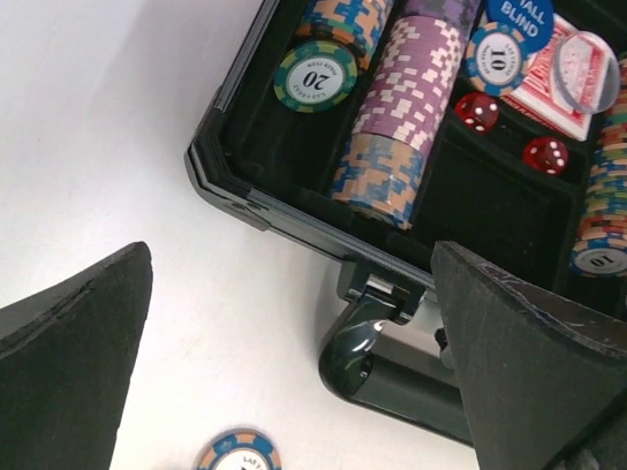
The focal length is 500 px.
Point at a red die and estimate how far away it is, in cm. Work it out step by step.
Location: (476, 107)
Edge pixels: (461, 99), (495, 121)
Apparent span = sqrt((495 - 461)**2 + (121 - 99)**2) = 40 px
Real span ~ 2.2 cm
Depth = focal length * real span / apparent span = 500 * 2.2 / 40 = 27.5 cm
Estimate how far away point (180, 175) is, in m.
0.234
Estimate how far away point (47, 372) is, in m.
0.088
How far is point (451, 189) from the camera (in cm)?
27.6
